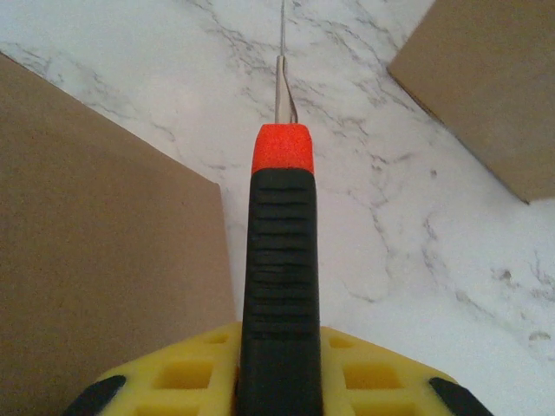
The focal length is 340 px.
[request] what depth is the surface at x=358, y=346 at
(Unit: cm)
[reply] 8.0
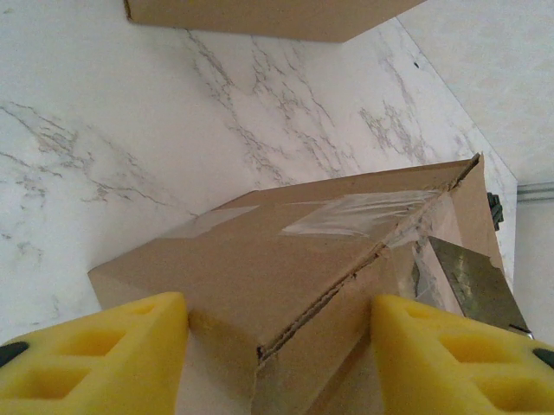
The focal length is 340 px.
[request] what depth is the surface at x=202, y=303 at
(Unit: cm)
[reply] 9.6
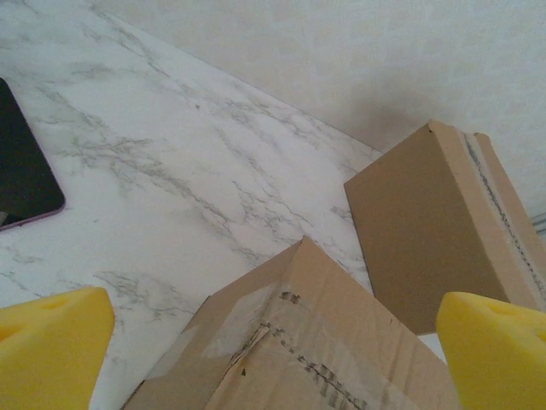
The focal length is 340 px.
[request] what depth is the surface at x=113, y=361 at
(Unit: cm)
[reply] 26.8
